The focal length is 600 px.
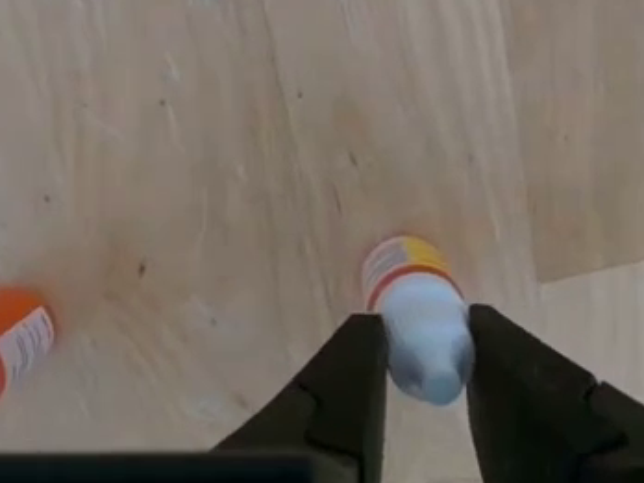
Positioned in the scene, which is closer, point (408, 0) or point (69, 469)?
point (69, 469)

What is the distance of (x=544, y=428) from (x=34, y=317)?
103mm

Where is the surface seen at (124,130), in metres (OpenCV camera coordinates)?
(-0.040, -0.023, 0.123)

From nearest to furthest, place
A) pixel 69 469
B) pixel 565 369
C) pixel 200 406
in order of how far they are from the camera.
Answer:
pixel 69 469
pixel 565 369
pixel 200 406

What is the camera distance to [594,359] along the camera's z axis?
13.7 cm

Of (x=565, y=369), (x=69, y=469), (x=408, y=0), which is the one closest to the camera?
(x=69, y=469)

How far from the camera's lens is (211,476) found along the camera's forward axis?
3.5 cm

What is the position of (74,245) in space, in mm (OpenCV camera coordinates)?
(-51, 1, 128)

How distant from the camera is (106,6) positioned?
11.7cm

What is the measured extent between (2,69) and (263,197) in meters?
0.056

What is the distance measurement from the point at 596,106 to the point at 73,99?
0.108 m

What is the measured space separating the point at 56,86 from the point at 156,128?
0.82 inches

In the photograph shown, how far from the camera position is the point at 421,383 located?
0.294 feet

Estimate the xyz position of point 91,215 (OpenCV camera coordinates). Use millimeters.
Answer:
(-47, -5, 126)

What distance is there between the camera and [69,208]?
0.126 m

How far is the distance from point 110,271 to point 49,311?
1.6 centimetres

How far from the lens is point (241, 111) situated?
0.122m

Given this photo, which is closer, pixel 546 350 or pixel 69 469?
pixel 69 469

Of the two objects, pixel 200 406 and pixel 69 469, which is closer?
pixel 69 469

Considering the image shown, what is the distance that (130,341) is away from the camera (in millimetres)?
133

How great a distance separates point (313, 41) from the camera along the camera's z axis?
4.66 inches

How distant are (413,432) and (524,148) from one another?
69 mm

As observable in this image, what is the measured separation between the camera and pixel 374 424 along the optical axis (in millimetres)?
71
